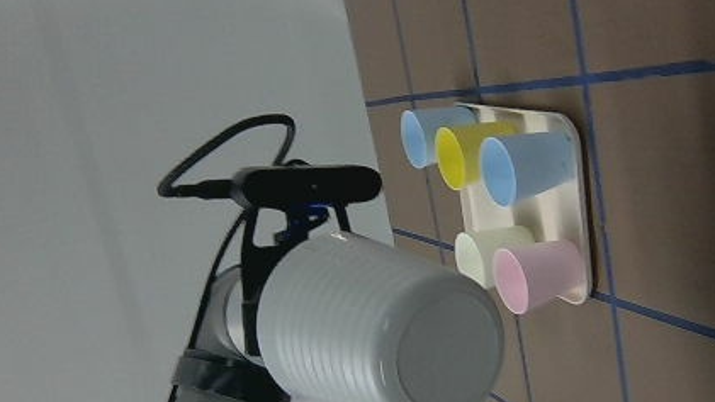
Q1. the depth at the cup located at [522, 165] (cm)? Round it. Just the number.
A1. 80

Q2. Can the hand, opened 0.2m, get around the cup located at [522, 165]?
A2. yep

